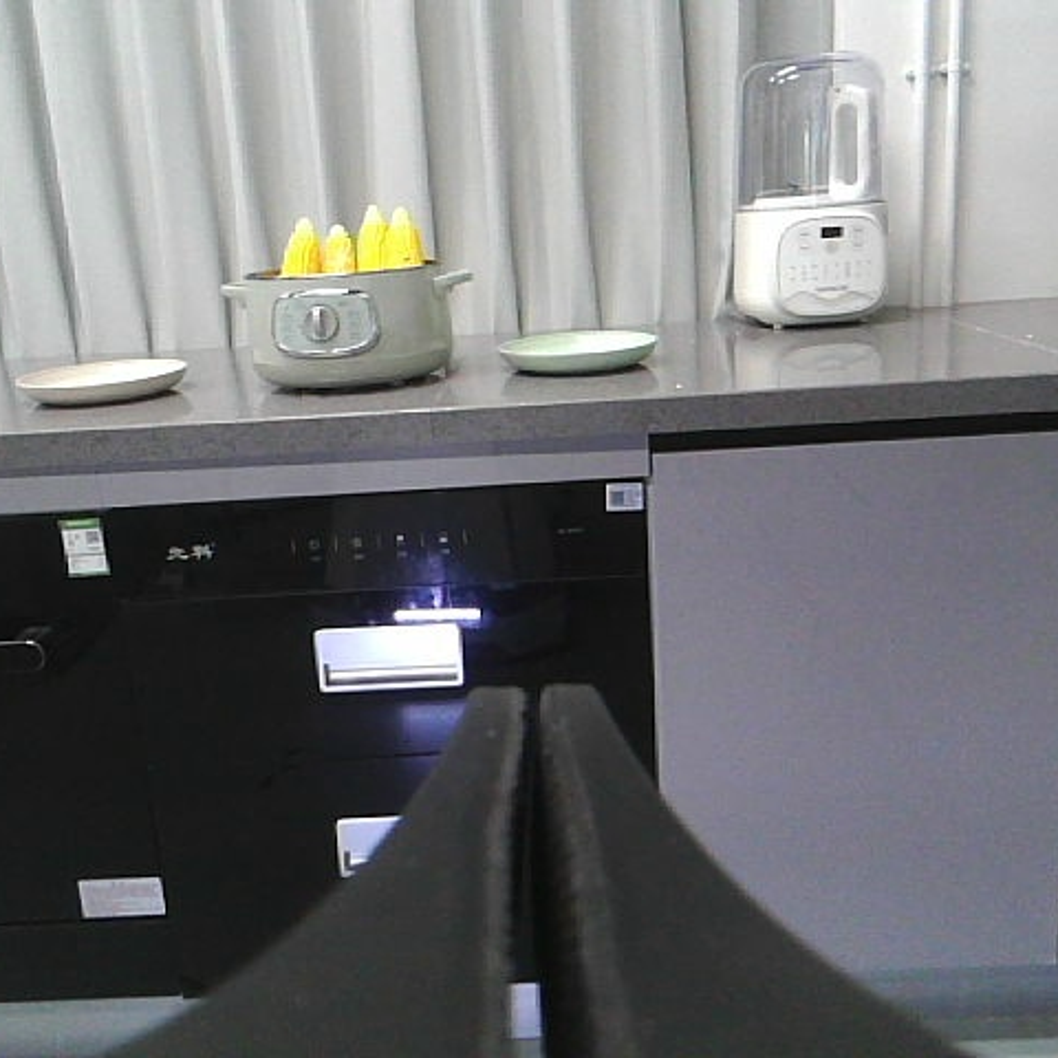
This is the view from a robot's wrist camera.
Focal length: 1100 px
Does the width of the white blender fall short of 10 in? True or false?
True
In the camera view, which way is the plate seen at x=102, y=380 from the white blender: left or right?
Left
To get to the plate seen at x=102, y=380, does the white blender need to travel up or down in the frame?
Down
